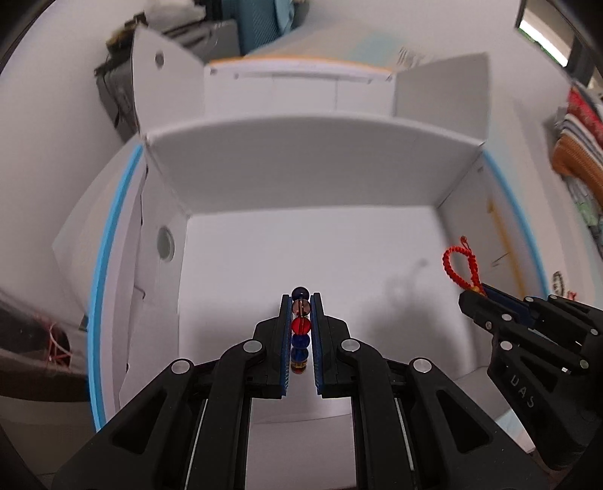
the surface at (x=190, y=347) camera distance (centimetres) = 19
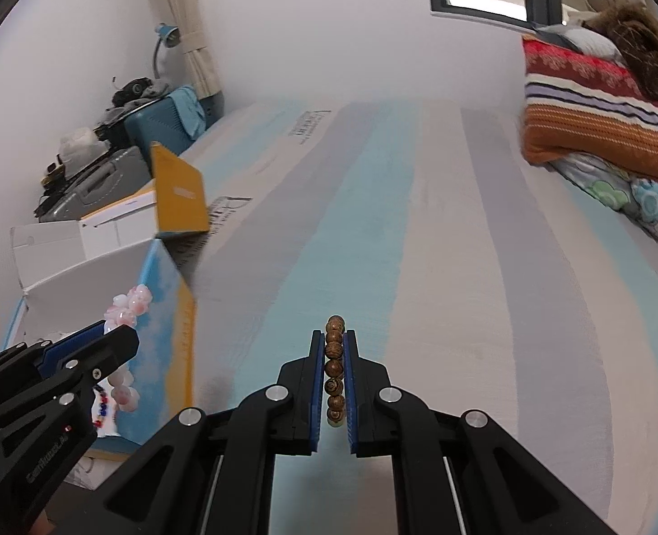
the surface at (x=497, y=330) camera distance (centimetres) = 27
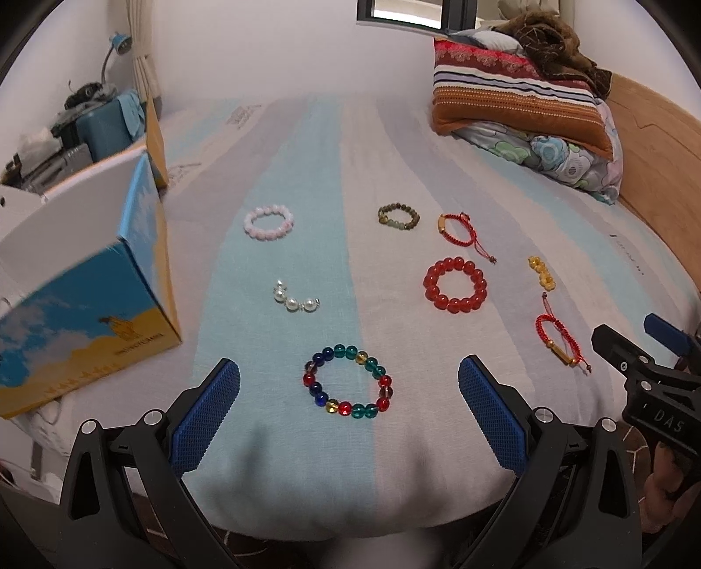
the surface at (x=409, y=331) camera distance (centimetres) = 22
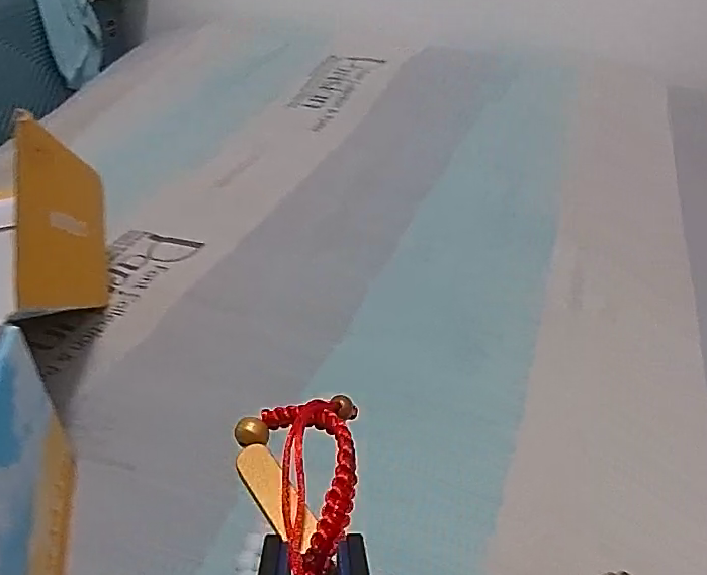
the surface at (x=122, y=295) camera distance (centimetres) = 53
